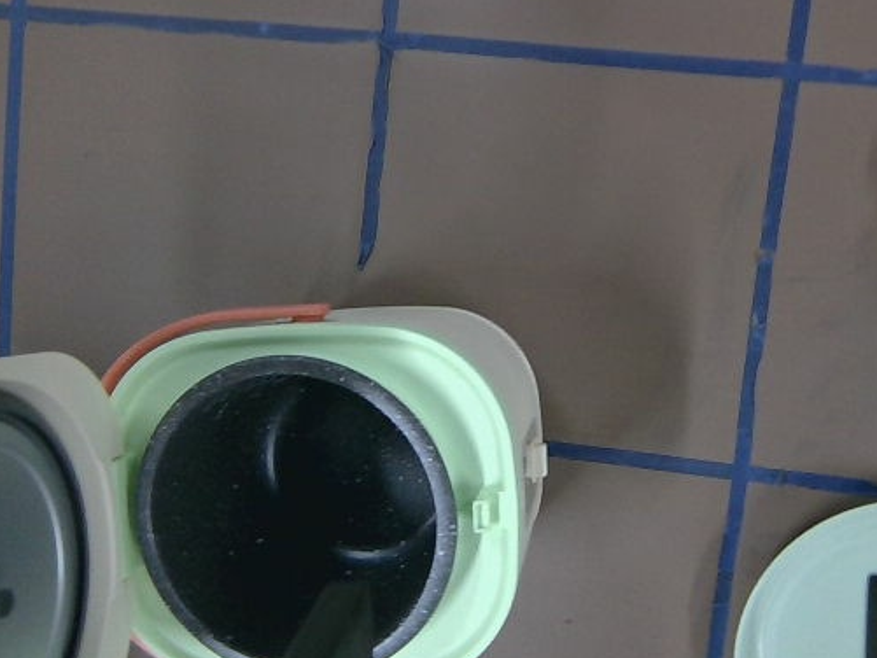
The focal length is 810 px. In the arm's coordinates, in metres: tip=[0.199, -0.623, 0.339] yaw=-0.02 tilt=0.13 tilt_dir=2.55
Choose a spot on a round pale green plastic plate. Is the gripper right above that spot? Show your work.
Round pale green plastic plate: pixel (800, 636)
Spot straight below the gripper: (636, 384)
Gap right in the image ≈ 0.096 m
Gap up in the image ≈ -0.153 m
Image right, in the arm's axes = (cos(yaw), sin(yaw)) = (cos(-0.02), sin(-0.02)) = (1.000, -0.020)
Image up, in the arm's axes = (-sin(yaw), cos(yaw)) = (0.020, 1.000)
Move = gap right × image right + gap up × image up = 0.096 × (1.000, -0.020) + (-0.153) × (0.020, 1.000) = (0.093, -0.155) m
Target = tip + move = (0.199, -0.623) + (0.093, -0.155) = (0.292, -0.778) m
Distance to move = √(0.093² + (-0.155)²) = 0.181 m
Lined up (within 0.02 m)? 0.181 ≥ 0.02, so no
